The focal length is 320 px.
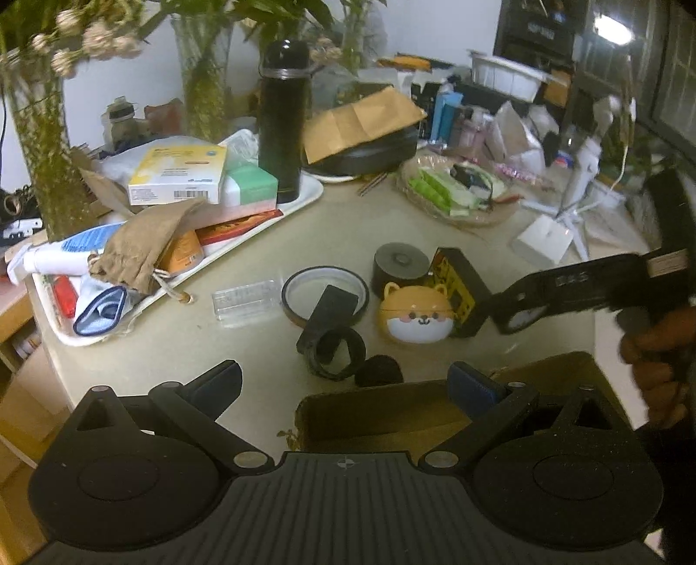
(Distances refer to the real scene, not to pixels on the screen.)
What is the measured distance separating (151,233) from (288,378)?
189mm

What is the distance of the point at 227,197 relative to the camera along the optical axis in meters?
0.37

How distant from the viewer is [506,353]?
30.5cm

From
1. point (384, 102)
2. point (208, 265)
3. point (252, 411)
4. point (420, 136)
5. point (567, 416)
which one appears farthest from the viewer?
point (420, 136)

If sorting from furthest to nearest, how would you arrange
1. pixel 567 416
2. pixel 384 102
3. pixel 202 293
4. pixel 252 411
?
1. pixel 384 102
2. pixel 202 293
3. pixel 252 411
4. pixel 567 416

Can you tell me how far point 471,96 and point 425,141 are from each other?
8.78 inches

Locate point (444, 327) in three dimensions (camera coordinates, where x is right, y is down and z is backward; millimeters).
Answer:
(87, 33, -273)

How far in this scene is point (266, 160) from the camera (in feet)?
1.38

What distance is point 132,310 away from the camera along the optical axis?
262mm

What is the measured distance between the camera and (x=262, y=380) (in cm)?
25.9

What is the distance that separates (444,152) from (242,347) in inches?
23.56

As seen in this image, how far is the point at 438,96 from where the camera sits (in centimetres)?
66.9

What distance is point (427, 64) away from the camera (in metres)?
0.82

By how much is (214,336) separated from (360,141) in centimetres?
35.4

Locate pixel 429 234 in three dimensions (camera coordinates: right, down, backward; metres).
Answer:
(0.122, -0.079, -0.451)

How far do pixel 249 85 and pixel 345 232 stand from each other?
75.1cm

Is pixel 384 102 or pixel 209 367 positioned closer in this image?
pixel 209 367

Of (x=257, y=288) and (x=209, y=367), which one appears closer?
(x=209, y=367)

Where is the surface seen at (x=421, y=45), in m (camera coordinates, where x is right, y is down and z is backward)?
(0.348, -1.114, -1.133)

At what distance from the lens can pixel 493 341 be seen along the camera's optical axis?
31.6 cm

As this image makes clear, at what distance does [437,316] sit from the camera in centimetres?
27.2

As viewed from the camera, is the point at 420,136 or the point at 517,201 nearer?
the point at 517,201

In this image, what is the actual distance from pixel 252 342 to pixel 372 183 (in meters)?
0.37
